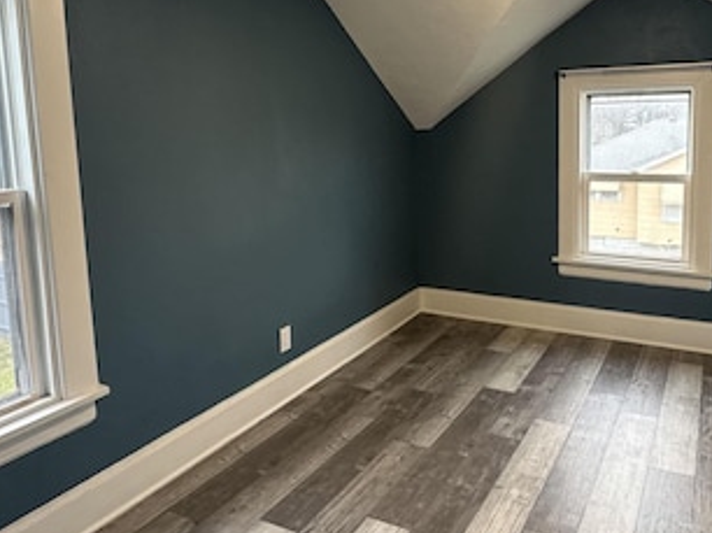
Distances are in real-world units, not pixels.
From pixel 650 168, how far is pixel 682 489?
1.96 m

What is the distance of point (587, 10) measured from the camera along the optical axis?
3.38 m

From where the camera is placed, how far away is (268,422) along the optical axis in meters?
3.07

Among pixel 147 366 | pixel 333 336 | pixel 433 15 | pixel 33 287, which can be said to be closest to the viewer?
pixel 33 287

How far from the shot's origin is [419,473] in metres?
2.53

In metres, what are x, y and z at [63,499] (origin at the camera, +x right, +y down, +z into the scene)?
(-0.97, 0.77, 2.29)

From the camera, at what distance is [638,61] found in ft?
10.8

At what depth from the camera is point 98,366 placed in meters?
2.35

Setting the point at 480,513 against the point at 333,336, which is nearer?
the point at 480,513

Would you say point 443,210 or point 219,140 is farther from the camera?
point 443,210

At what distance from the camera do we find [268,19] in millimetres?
2821

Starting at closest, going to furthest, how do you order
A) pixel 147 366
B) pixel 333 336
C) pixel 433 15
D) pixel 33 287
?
pixel 33 287
pixel 147 366
pixel 433 15
pixel 333 336

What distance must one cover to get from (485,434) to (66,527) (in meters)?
1.65

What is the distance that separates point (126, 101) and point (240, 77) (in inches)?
23.7

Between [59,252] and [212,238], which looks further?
[212,238]

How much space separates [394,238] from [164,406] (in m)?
1.99

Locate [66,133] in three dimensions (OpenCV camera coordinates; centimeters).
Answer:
(-96, -46, 210)

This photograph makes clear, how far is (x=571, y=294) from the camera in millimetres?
3880

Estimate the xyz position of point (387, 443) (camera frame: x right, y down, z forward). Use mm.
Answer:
(158, 759, 2778)

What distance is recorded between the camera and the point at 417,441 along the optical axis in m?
2.78

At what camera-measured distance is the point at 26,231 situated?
2.10m

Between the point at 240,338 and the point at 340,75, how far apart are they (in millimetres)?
1540

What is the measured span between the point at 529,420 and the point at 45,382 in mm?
2009
